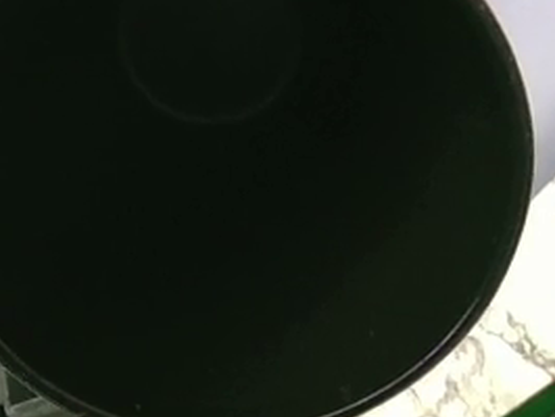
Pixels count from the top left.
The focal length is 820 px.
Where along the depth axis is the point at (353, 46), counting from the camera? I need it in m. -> Approx. 0.131 m
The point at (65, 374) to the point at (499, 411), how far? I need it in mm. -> Approx. 587 mm
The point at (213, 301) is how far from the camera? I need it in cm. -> Approx. 12.7 cm
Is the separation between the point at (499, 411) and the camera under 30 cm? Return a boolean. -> False
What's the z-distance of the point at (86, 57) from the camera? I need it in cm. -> Approx. 13.0 cm
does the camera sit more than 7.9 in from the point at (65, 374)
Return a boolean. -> False
